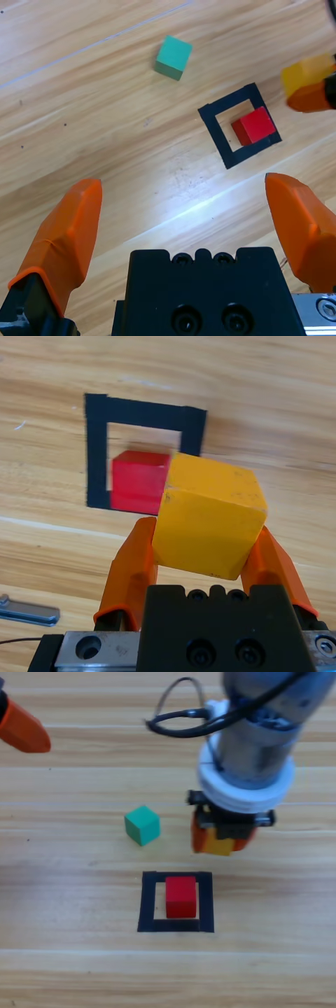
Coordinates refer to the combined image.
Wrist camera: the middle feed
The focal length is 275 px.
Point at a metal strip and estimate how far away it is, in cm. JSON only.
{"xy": [7, 608], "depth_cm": 31.7}
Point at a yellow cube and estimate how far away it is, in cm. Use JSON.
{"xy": [209, 519], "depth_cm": 11.3}
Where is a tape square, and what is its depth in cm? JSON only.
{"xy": [97, 456], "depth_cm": 24.5}
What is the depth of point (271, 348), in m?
0.200
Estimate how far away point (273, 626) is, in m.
0.070
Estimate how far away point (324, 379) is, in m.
0.205
